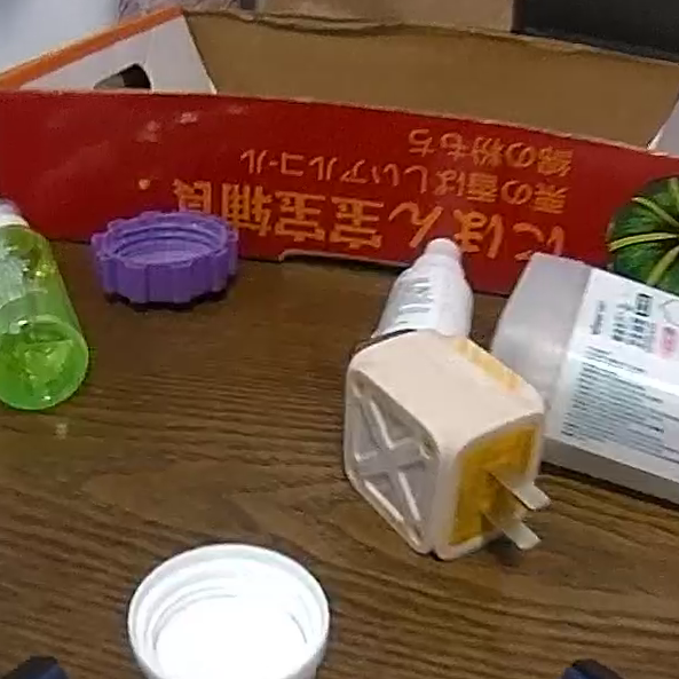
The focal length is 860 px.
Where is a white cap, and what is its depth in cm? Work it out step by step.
Location: (230, 625)
Edges: (129, 636), (326, 636)
Size in pixels = 326 - 129 = 197 px
Physical size ≈ 4.0 cm
Depth = focal length · physical size / size in pixels = 860 · 4.0 / 197 = 17.5 cm
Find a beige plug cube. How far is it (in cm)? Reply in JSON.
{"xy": [440, 429], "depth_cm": 18.7}
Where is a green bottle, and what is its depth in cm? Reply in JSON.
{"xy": [32, 341], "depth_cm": 24.0}
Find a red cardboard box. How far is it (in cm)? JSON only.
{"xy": [338, 140], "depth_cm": 29.5}
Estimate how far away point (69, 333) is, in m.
0.24
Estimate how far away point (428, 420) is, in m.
0.19
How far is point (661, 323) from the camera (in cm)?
22.4
